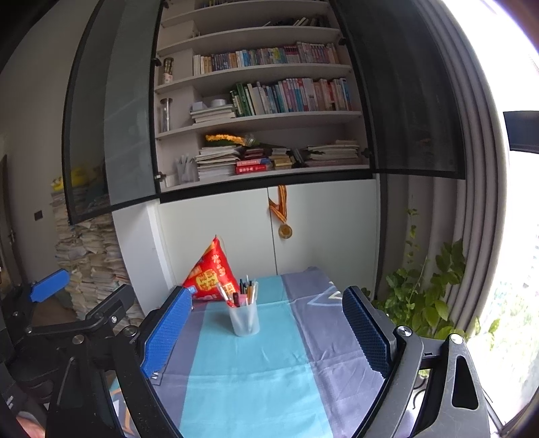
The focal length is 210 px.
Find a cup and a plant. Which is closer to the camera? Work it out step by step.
Cup: at (244, 318), depth ≈ 44.4 cm
Plant: at (414, 305), depth ≈ 52.6 cm
Compare the depths: 44.4 < 52.6
Answer: cup
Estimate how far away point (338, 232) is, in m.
0.936
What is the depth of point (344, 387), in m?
0.280
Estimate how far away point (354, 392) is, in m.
0.263
